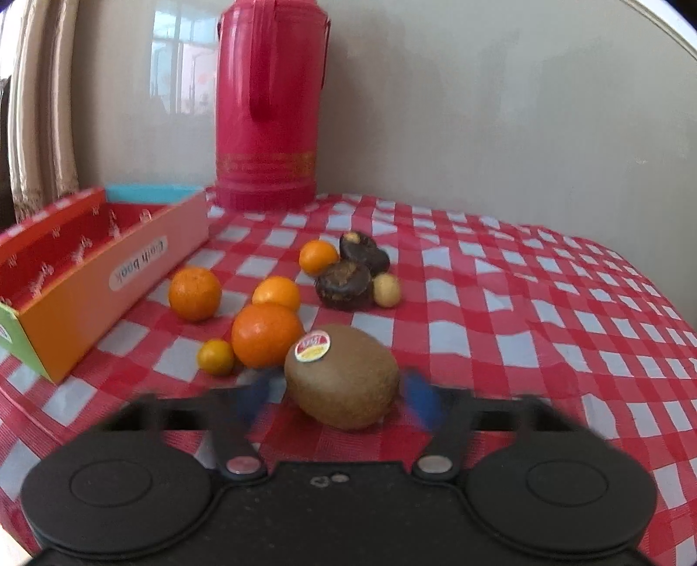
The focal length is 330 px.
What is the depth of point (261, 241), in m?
0.326
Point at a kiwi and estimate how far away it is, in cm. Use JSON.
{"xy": [342, 377], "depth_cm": 13.3}
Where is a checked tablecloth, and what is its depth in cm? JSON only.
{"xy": [545, 314], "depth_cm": 24.9}
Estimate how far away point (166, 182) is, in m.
0.546
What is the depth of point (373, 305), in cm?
24.4
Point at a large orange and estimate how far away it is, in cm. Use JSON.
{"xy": [267, 334], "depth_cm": 16.1}
